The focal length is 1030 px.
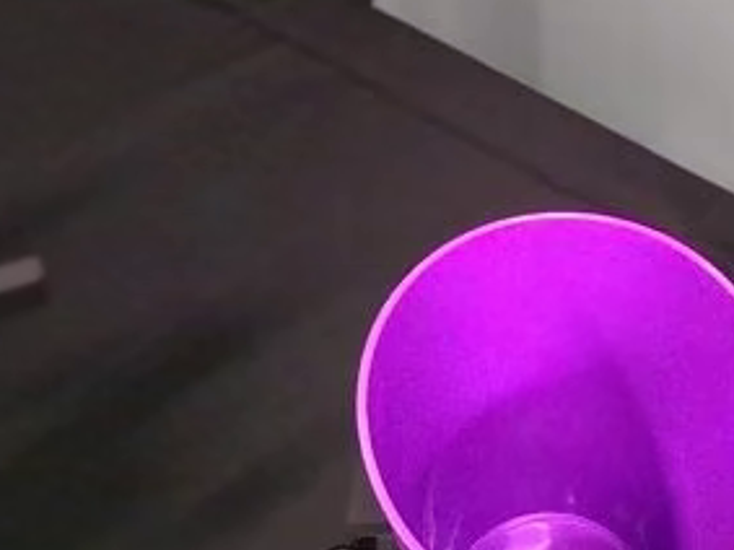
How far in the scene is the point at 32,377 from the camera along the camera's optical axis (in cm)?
42.1

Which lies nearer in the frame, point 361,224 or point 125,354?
point 125,354

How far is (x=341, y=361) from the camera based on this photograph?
1.367 feet

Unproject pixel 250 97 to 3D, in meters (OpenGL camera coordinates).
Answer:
(-0.060, 0.093, -0.537)

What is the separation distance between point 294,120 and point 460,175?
9.4 centimetres

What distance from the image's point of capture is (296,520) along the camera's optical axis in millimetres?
371

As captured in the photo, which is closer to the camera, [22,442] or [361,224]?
[22,442]

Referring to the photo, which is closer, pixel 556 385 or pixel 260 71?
pixel 556 385

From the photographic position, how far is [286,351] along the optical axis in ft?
1.383

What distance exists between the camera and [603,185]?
1.559 feet

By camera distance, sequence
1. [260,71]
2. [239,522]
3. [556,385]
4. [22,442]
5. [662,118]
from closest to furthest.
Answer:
[556,385] < [239,522] < [22,442] < [260,71] < [662,118]

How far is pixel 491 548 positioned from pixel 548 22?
0.733 meters

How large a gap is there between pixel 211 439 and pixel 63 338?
8.3cm

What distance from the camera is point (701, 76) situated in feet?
2.529

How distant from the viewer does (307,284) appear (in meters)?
0.445

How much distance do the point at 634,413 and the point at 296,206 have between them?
31.6 centimetres

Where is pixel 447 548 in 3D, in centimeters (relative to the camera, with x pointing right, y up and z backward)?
(1.5, -5.0, -19.5)

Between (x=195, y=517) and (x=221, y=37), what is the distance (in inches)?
11.69

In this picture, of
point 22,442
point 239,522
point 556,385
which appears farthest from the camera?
point 22,442

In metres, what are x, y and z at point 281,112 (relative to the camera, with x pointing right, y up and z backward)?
(-0.043, 0.084, -0.527)

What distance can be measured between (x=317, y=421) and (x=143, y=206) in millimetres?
148

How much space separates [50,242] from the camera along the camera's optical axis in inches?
18.59

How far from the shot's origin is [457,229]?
1.521 feet
